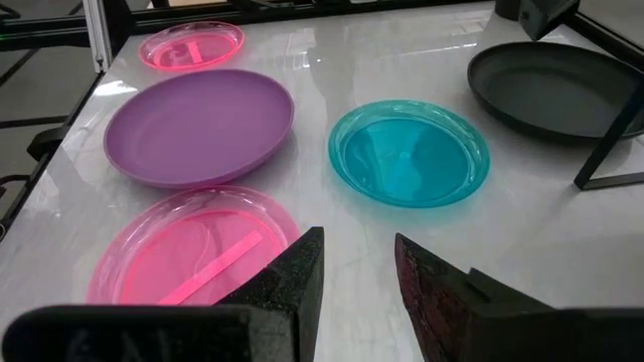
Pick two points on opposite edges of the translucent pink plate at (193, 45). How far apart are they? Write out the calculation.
True size ≈ 15.7 cm
Edges: (139, 54), (243, 38)
Size in the image = √((243 − 139)² + (54 − 38)²) = 105 px
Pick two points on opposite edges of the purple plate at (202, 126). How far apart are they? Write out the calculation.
True size ≈ 18.7 cm
Edges: (103, 142), (292, 116)
Size in the image = √((292 − 103)² + (142 − 116)²) = 191 px
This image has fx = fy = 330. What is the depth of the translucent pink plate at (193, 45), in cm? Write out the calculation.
Depth = focal length × true size / size in the image = 330 × 15.7 / 105 = 49.3 cm
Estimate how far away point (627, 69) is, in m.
0.375
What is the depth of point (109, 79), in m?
0.458
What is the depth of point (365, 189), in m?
0.295
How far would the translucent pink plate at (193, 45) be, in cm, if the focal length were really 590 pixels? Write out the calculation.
Depth = focal length × true size / size in the image = 590 × 15.7 / 105 = 88.2 cm
